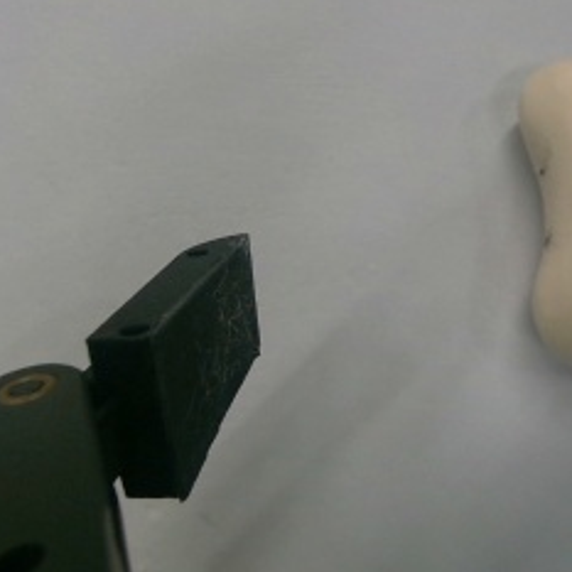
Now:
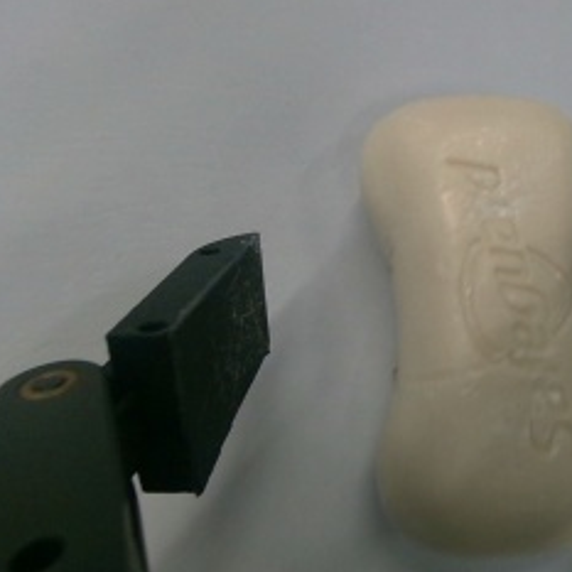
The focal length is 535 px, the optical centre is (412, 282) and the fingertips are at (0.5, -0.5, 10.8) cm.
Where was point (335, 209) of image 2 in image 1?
[488, 142]
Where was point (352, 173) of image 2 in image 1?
[500, 116]
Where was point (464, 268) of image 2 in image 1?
out of view
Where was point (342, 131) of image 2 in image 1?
[493, 86]
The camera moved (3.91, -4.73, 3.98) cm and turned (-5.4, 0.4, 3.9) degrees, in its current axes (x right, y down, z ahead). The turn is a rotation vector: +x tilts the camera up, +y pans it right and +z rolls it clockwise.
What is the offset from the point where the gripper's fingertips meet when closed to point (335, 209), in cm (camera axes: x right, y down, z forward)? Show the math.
In image 1: (488, 142)
Lens distortion: small
Corrected for the turn = (488, 142) rotated by (5.4, -0.4, -3.9) degrees = (475, 82)
Shift in x = 475 - 335 = 140 px
Pixels from centre = 475 - 412 = 63 px
Depth = (focal length * move right - pixels from centre * move ahead) / shift = (535 * 3.91 - 63 * 3.98) / 140 = (2091.85 - 250.74) / 140 = 1841.11 / 140 = 13.2 cm
Right of the camera = (x - centre x) * depth / focal length = (335 - 412) * 13.2 / 535 = -1.9 cm
Down from the camera = (y - centre y) * depth / focal length = (209 - 282) * 13.2 / 535 = -1.8 cm
Offset = (right, down, depth) - fingertips = (-1.9, -1.8, 13.2) - (0.5, -0.5, 10.8) = (-2.4, -1.3, 2.4) cm
Between the fingers? no
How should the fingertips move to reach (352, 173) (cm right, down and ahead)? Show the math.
In image 1: (500, 116)
Lens distortion: small
Corrected for the turn = (500, 116) rotated by (5.4, -0.4, -3.9) degrees = (486, 53)
Shift in x = 486 - 352 = 134 px
Pixels from centre = 486 - 412 = 74 px
Depth = (focal length * move right - pixels from centre * move ahead) / shift = (535 * 3.91 - 74 * 3.98) / 134 = (2091.85 - 294.52) / 134 = 1797.33 / 134 = 13.4 cm
Right of the camera = (x - centre x) * depth / focal length = (352 - 412) * 13.4 / 535 = -1.5 cm
Down from the camera = (y - centre y) * depth / focal length = (173 - 282) * 13.4 / 535 = -2.7 cm
Offset = (right, down, depth) - fingertips = (-1.5, -2.7, 13.4) - (0.5, -0.5, 10.8) = (-2.0, -2.2, 2.6) cm
Between the fingers? no
